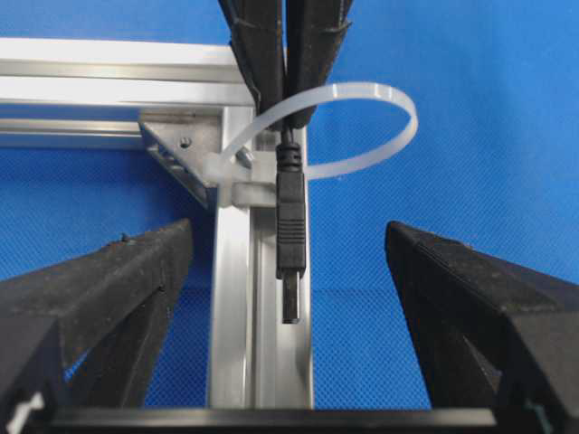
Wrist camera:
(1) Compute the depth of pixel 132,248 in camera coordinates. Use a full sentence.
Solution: Measured from the camera, pixel 132,248 is 12.0 cm away.
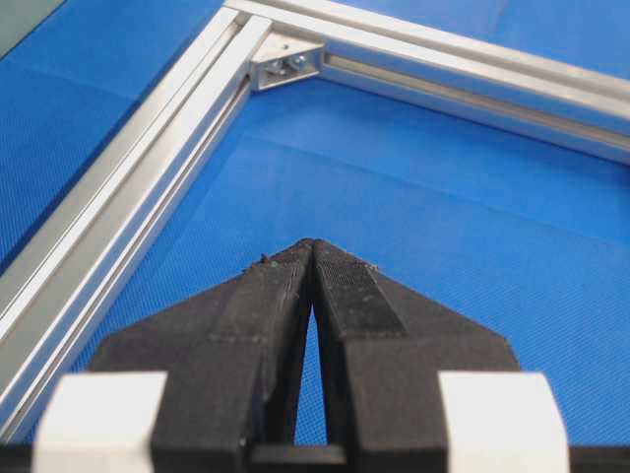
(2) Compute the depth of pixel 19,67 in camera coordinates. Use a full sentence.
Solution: Measured from the camera, pixel 19,67 is 33.3 cm away.
